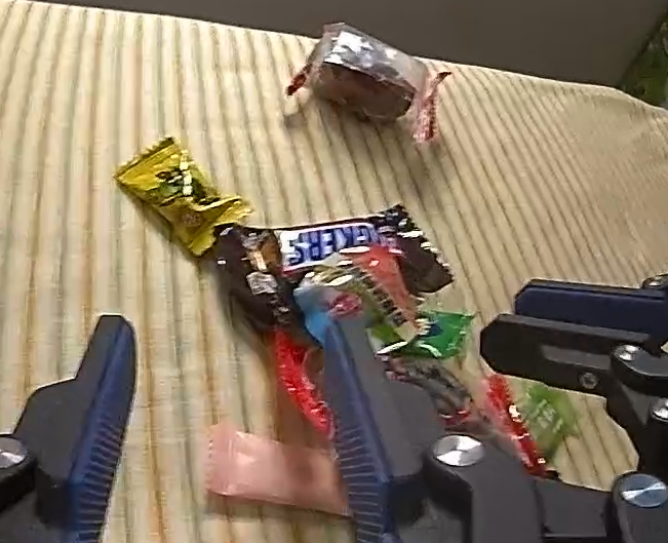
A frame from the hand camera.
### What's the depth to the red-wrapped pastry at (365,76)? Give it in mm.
about 271 mm

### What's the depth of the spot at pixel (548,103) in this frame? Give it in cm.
about 38.2 cm

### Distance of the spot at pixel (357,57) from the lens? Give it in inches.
about 10.7 in

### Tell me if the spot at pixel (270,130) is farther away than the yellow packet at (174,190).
yes

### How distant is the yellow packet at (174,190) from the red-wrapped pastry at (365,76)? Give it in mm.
about 105 mm

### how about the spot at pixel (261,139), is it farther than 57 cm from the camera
no

